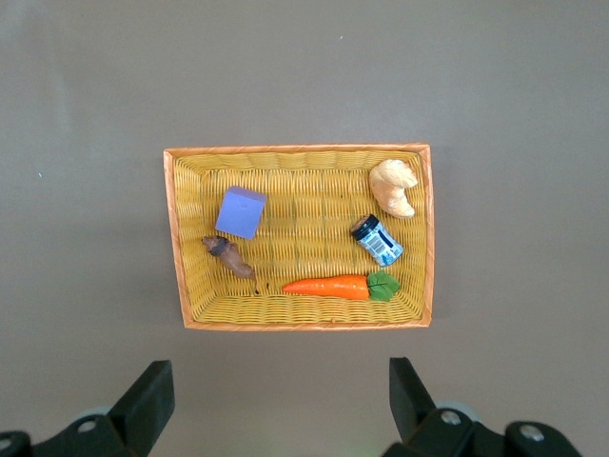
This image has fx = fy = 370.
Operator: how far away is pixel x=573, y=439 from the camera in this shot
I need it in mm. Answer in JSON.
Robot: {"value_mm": 666}
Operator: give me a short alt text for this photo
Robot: wicker basket holding assorted small items
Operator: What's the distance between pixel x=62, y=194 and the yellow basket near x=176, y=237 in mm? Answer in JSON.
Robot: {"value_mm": 233}
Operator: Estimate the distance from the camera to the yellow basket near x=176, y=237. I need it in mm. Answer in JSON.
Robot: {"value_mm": 556}
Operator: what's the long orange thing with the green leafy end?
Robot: it's a carrot, probably a toy one.
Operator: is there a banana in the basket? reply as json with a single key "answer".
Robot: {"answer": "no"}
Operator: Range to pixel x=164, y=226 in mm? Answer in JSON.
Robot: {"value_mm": 618}
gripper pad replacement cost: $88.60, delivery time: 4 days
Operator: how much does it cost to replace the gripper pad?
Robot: replacing the gripper pad costs $88.60.
